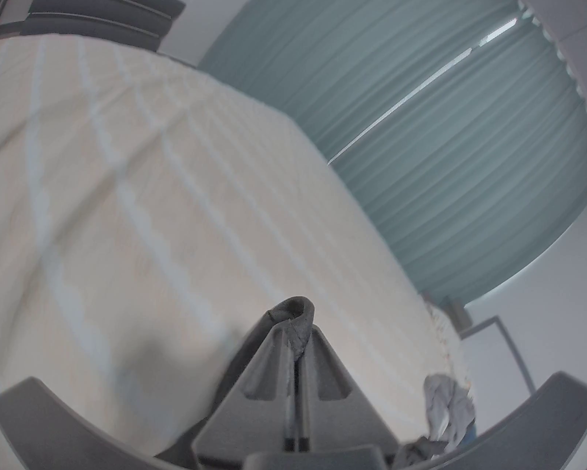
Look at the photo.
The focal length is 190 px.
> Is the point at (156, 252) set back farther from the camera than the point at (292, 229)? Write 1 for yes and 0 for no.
0
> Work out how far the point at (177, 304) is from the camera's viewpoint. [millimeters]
125
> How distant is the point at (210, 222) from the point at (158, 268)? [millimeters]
77
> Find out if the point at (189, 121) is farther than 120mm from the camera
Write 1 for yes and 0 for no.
1
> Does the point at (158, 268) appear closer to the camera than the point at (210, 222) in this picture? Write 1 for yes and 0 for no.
1
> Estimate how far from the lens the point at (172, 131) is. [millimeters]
208
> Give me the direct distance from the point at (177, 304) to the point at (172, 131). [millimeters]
220
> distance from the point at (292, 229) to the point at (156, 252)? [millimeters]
213
